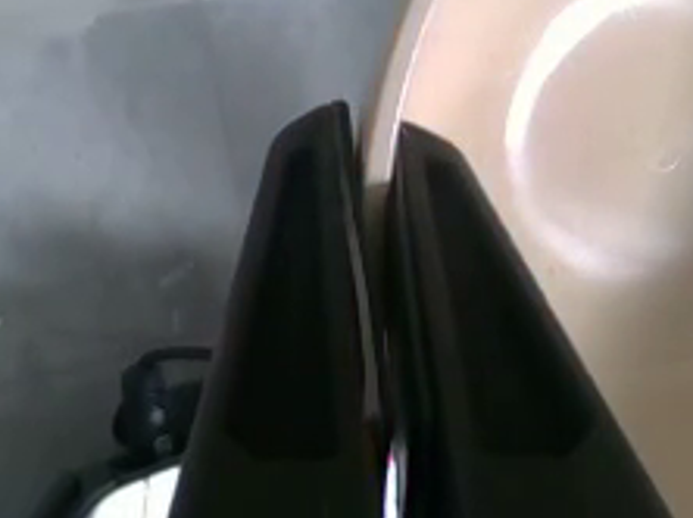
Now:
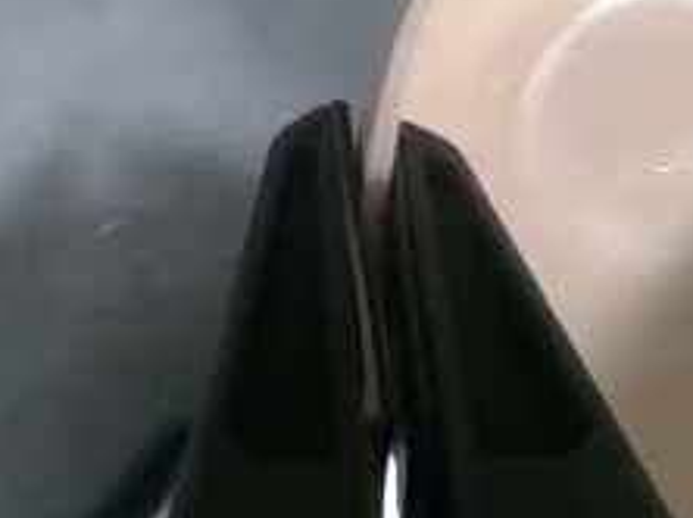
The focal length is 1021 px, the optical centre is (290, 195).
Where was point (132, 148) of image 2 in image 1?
[12, 225]
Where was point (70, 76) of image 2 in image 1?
out of view
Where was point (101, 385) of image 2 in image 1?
out of view
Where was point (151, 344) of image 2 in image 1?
[44, 414]
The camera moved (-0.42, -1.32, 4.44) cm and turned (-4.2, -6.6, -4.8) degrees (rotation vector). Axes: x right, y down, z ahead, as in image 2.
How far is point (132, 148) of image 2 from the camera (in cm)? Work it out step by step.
In image 1: (12, 225)
Lens distortion: small
Without the rotation = (12, 225) rotated by (4.2, 6.6, 4.8) degrees = (136, 132)
Parallax in y = 132 - 148 = -16 px
Pixels from centre = 132 - 195 = -63 px
Depth = (focal length * move down - pixels from centre * move ahead) / parallax = (1021 * (-1.32) - (-63) * 4.44) / (-16) = (-1347.72 - (-279.72)) / (-16) = -1068 / (-16) = 66.8 cm
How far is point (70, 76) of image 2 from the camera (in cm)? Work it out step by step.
In image 1: out of view, so can't triangulate
Depth by eye ~ 66.2 cm
